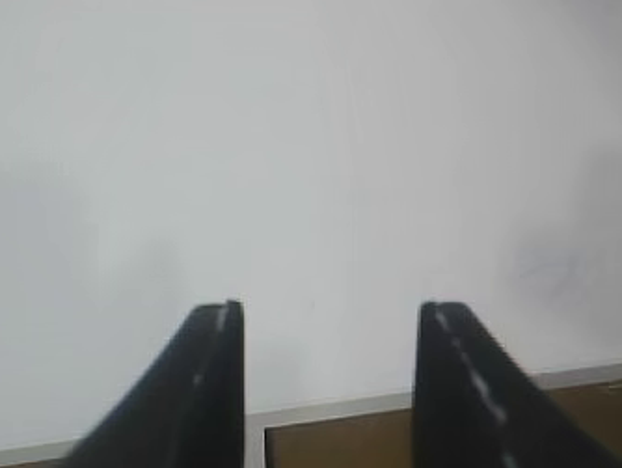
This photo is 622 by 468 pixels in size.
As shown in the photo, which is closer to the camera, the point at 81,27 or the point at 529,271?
the point at 529,271

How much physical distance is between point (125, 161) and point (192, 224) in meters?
0.048

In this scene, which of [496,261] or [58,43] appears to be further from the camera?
[58,43]

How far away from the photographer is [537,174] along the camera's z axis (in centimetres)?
37.0

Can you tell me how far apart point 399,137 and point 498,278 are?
0.251 ft

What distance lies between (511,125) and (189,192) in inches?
5.50

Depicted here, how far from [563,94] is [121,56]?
20.7cm

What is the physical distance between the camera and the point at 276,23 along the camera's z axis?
0.432 metres

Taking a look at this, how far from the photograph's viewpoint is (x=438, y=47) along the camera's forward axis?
40.9 cm

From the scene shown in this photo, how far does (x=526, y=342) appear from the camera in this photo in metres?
0.339

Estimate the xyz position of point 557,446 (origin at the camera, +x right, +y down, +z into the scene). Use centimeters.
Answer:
(2.2, 1.9, 8.5)

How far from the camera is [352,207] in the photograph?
1.236ft

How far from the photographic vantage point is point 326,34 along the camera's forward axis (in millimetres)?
423

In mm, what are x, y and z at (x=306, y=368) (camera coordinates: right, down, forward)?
(-2, 49, 347)

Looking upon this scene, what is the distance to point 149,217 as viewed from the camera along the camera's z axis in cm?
39.0

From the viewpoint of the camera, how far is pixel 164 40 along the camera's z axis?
43.8 cm

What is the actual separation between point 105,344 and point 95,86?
13.2cm

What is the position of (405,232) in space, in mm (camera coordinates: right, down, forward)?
(38, -1, 367)

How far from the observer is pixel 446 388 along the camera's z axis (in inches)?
3.84

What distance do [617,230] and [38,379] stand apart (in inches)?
9.01
